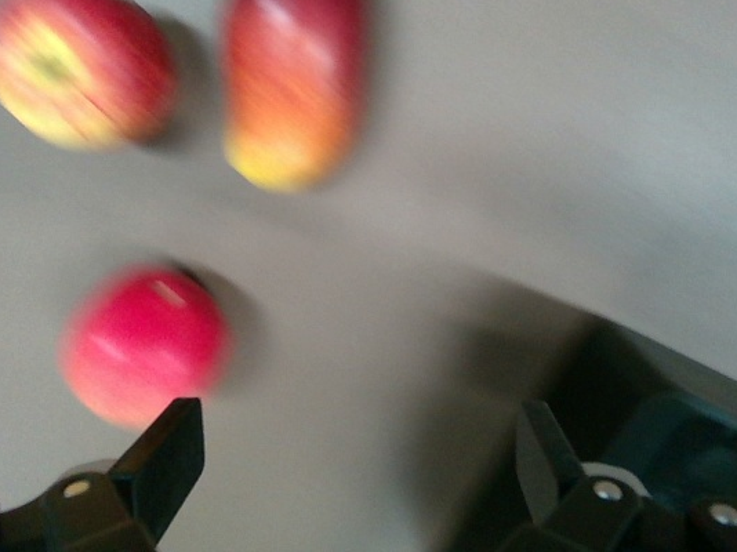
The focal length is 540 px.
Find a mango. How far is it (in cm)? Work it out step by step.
Location: (294, 54)
Opposite edges: (225, 54), (367, 54)
Apparent span = 367 - 225 = 142 px
Physical span ≈ 6.2 cm
Depth = focal length * physical span / apparent span = 540 * 6.2 / 142 = 23.6 cm
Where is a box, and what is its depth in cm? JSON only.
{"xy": [665, 443], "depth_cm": 32.4}
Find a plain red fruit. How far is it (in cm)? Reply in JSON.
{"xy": [145, 345], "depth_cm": 25.4}
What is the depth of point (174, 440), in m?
0.132
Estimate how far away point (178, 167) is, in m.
0.294
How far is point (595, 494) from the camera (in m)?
0.104
